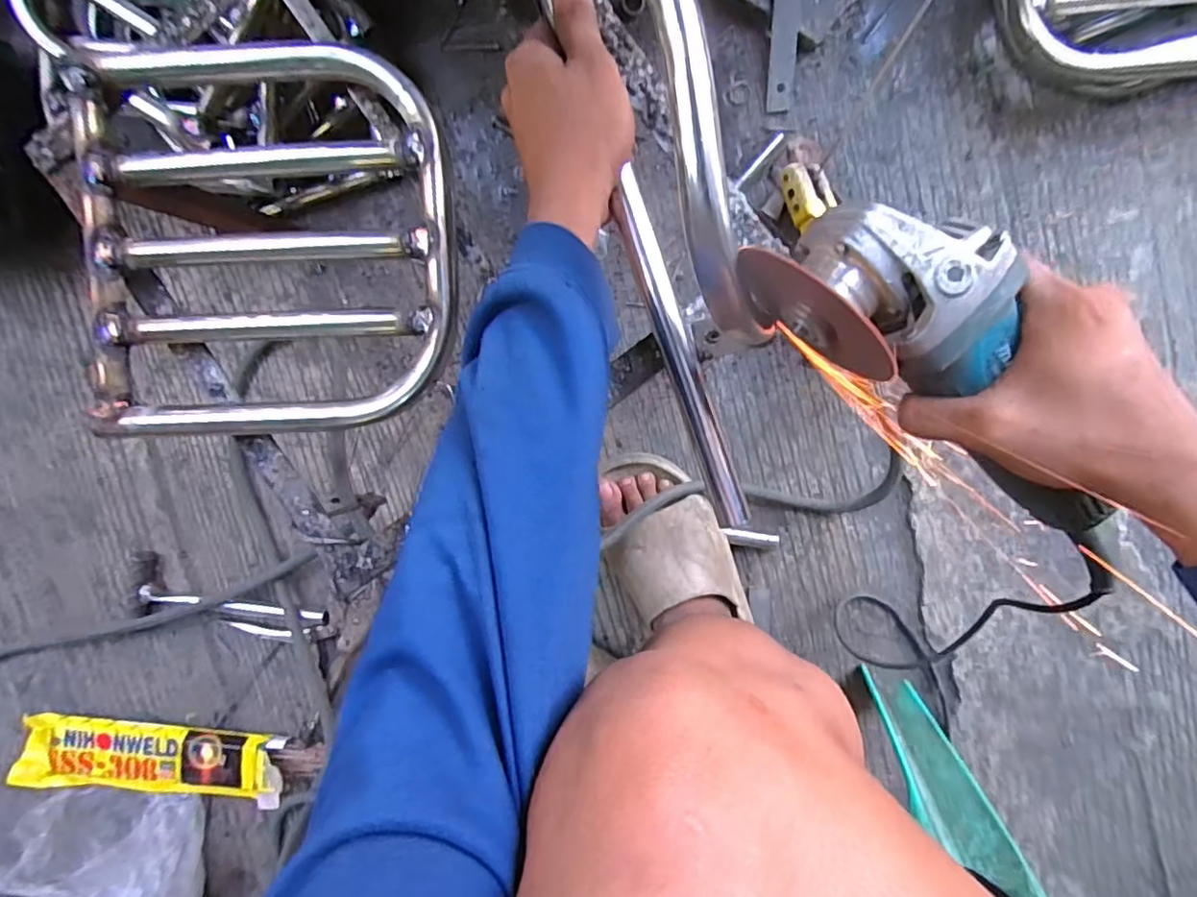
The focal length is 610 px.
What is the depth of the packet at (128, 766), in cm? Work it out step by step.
Edge pixels: (15, 759), (283, 782)
True size ≈ 33.6 cm
Size in pixels = √((283 − 15)² + (782 − 759)²) = 269 px
Depth = focal length × true size / size in pixels = 610 × 33.6 / 269 = 76.2 cm
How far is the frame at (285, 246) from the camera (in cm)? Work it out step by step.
Edge pixels: (264, 43), (264, 433)
True size ≈ 25.0 cm
Size in pixels = 433 − 43 = 390 px
Depth = focal length × true size / size in pixels = 610 × 25.0 / 390 = 39.1 cm
